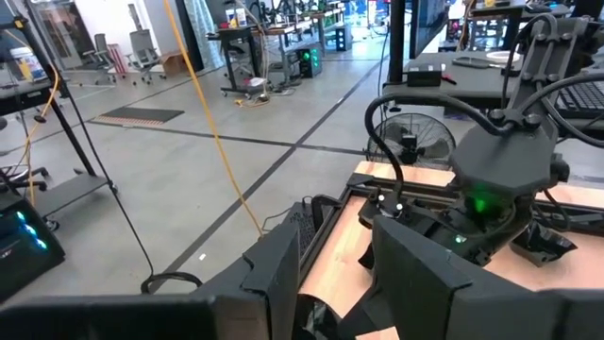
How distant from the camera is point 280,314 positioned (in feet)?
0.24

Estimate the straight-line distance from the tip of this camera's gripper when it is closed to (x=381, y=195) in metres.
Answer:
0.20

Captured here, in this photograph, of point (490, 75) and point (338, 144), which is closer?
point (490, 75)

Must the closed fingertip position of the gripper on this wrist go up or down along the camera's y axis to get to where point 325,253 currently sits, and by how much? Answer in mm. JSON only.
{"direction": "down", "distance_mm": 148}

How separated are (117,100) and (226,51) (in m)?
2.21

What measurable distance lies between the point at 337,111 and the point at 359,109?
10.45 inches

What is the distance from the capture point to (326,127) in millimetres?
3313

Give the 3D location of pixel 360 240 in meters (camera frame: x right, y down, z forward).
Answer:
(0.119, 0.144, 0.657)

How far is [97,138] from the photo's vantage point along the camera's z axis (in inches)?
148.13

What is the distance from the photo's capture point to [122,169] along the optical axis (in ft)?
9.83

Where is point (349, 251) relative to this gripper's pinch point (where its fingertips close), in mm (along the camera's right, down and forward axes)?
(84, 144, 524)

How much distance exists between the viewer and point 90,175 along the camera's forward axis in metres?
2.63

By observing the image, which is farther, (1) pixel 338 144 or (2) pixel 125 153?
(2) pixel 125 153

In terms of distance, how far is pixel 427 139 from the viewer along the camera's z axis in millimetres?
1914

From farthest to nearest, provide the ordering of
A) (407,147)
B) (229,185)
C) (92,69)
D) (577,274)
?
1. (92,69)
2. (229,185)
3. (407,147)
4. (577,274)

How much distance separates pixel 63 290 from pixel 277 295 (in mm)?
2271

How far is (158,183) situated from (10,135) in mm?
2124

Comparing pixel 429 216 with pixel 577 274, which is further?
pixel 577 274

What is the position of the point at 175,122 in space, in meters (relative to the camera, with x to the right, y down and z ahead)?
(-1.676, -0.658, 3.947)

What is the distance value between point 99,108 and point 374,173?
216.39 inches

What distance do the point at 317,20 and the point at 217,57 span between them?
6.501 feet

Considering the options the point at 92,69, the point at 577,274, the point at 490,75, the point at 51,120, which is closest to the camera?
the point at 577,274

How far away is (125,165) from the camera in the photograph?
119.94 inches

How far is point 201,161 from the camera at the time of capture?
9.762 ft

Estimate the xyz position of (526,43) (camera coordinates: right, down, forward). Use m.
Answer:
(0.299, -0.174, 0.407)

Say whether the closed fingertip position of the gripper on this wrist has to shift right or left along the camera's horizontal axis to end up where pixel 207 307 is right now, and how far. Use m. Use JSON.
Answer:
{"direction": "left", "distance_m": 0.021}

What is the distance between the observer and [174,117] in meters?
4.10
